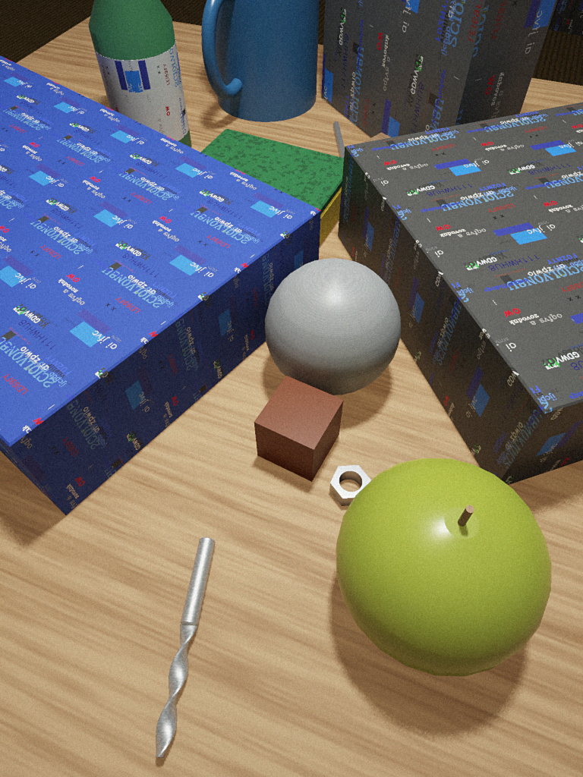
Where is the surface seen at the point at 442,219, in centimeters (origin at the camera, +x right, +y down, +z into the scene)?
(7.5, -8.4, 26.8)

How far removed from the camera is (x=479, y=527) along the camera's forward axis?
0.550 feet

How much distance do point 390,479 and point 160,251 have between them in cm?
15.4

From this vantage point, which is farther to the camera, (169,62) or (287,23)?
(287,23)

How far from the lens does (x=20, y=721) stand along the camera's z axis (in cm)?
19.6

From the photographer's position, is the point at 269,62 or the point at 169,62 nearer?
the point at 169,62

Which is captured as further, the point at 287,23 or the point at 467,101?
the point at 287,23

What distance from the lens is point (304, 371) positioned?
0.808 feet

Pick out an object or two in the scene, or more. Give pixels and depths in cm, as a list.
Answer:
- ball (333, 325): 23.3 cm
- mug (262, 56): 41.4 cm

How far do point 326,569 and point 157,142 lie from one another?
0.843ft

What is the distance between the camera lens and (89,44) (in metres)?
0.550

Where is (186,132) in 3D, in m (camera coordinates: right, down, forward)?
(-0.081, -0.196, 0.413)

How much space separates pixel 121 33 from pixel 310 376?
0.876 ft

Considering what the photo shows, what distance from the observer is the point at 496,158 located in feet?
0.991

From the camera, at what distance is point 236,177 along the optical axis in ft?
0.969

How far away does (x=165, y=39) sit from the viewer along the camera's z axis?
1.170 ft

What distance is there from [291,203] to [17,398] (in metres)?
0.163

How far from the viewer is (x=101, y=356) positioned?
0.219 m
